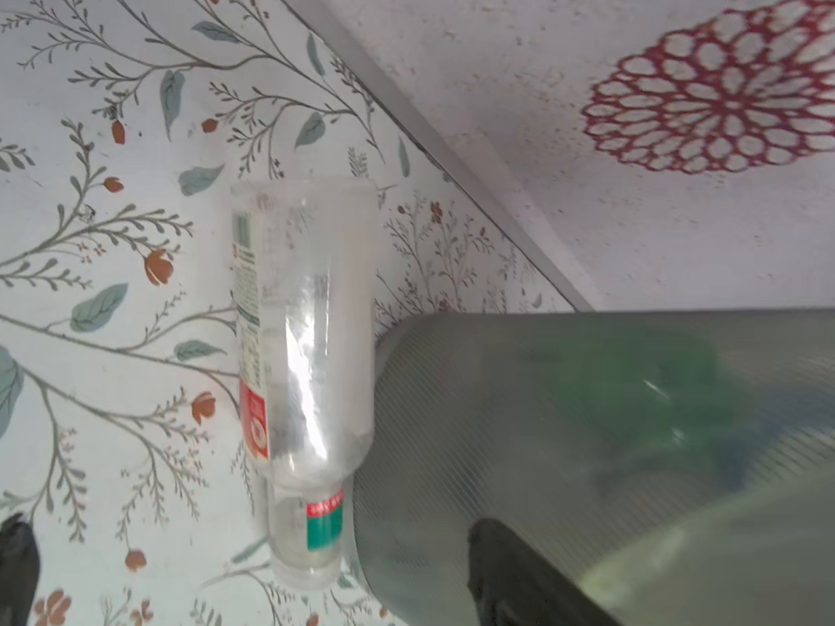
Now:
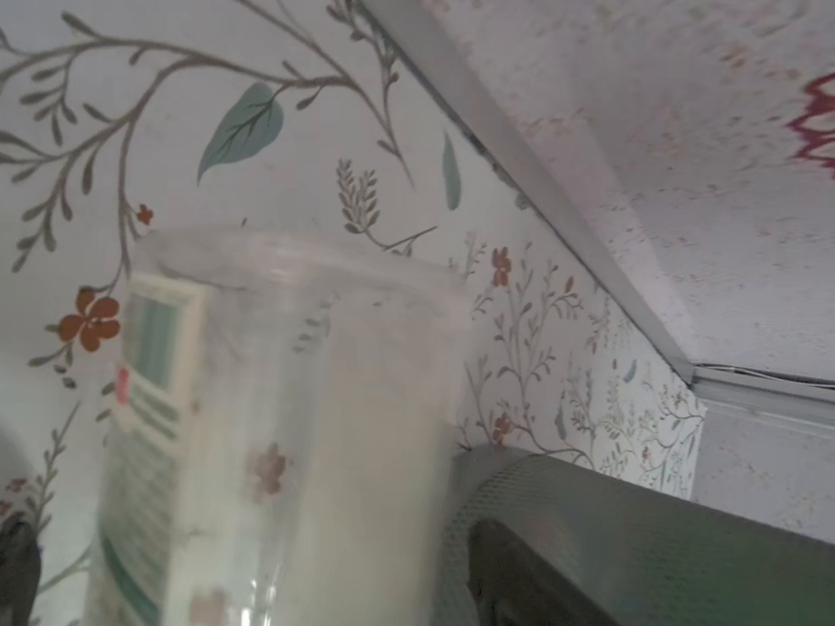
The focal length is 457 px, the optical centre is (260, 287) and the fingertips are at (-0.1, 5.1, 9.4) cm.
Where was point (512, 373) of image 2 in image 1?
[448, 276]
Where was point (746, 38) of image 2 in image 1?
[544, 88]
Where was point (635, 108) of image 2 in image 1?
[506, 126]
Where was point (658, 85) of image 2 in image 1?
[514, 112]
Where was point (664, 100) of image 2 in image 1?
[519, 121]
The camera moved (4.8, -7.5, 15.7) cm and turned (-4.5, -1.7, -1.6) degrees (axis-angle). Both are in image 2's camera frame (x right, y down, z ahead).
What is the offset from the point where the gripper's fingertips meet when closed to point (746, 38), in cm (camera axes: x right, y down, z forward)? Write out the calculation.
In image 1: (544, 88)
Lens distortion: small
With the camera's turn undone = (544, 88) rotated by (4.5, 1.7, 1.6) degrees = (581, 48)
Disparity in x = 581 - 746 = -165 px
Pixels from centre = 581 - 260 = 321 px
Depth = (focal length * move right - pixels from centre * move ahead) / disparity = (457 * 4.8 - 321 * 15.7) / (-165) = (2193.6 - 5039.7) / (-165) = -2846.1 / (-165) = 17.2 cm
Right of the camera: about 18.4 cm
Down from the camera: about -8.7 cm
Offset = (right, down, depth) - fingertips = (18.4, -8.7, 17.2) - (-0.1, 5.1, 9.4) = (18.5, -13.8, 7.8) cm
Between the fingers? no
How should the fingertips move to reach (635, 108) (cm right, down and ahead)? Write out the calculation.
In image 1: (506, 126)
Lens distortion: small
With the camera's turn undone = (506, 126) rotated by (4.5, 1.7, 1.6) degrees = (537, 89)
Disparity in x = 537 - 635 = -98 px
Pixels from centre = 537 - 260 = 277 px
Depth = (focal length * move right - pixels from centre * move ahead) / disparity = (457 * 4.8 - 277 * 15.7) / (-98) = (2193.6 - 4348.9) / (-98) = -2155.3 / (-98) = 22.0 cm
Right of the camera: about 18.2 cm
Down from the camera: about -8.1 cm
Offset = (right, down, depth) - fingertips = (18.2, -8.1, 22.0) - (-0.1, 5.1, 9.4) = (18.3, -13.2, 12.6) cm
Between the fingers? no
